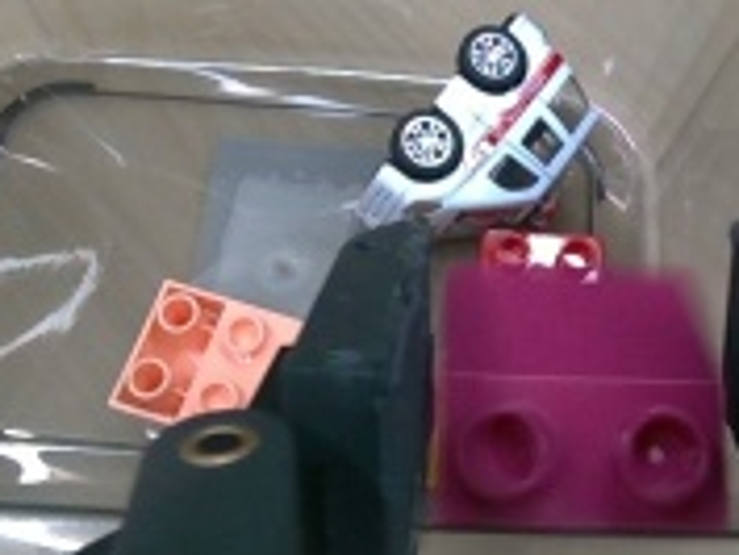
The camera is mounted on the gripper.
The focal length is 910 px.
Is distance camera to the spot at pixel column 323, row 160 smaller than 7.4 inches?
No
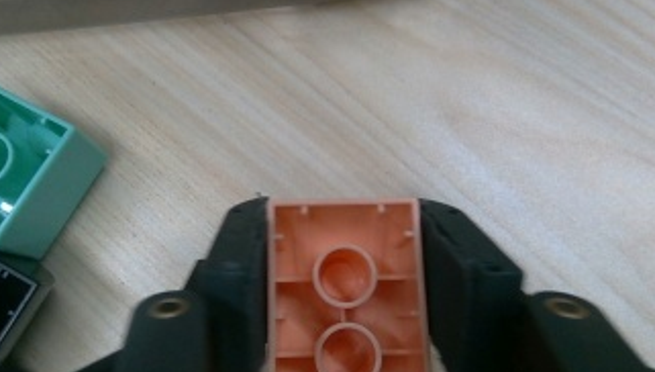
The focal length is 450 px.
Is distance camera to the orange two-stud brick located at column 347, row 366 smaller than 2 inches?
No
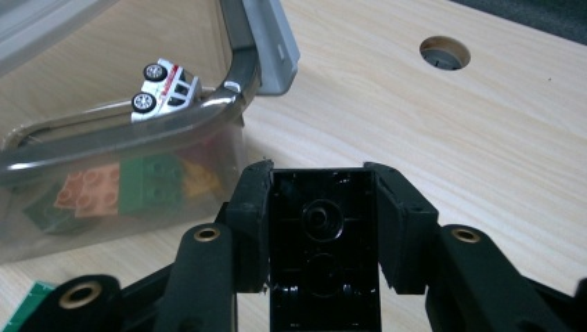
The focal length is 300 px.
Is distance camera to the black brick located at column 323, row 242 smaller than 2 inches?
No
